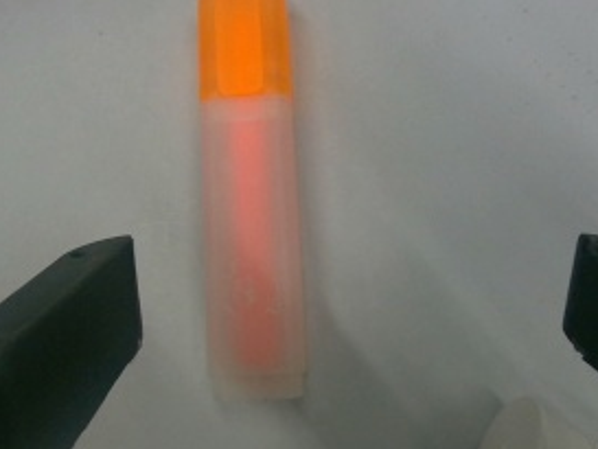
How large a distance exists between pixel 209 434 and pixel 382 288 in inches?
2.47

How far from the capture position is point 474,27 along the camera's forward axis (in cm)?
14.4

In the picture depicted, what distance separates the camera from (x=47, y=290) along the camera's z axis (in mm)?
72

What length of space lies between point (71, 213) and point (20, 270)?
22 mm

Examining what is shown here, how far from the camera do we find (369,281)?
0.134 m

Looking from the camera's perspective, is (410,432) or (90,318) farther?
(410,432)

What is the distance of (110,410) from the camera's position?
133mm

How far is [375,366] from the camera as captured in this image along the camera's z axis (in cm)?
13.0

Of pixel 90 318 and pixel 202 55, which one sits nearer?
pixel 90 318

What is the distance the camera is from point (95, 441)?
0.133m

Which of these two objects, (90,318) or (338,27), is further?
(338,27)

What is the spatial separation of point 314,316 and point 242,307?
22 mm

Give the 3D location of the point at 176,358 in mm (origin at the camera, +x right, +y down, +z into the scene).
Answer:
(-35, 38, 135)

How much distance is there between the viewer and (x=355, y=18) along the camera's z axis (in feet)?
0.484

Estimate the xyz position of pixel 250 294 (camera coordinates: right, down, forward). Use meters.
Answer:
(-0.012, 0.018, 0.124)

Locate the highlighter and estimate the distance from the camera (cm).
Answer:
(246, 193), 12.8 cm

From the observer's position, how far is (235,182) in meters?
0.129

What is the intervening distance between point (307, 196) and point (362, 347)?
0.046m
